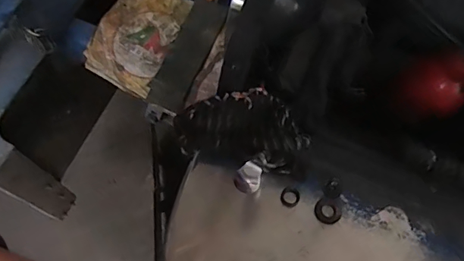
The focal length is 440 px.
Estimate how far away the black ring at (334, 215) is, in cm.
48.3
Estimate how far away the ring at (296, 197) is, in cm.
49.1
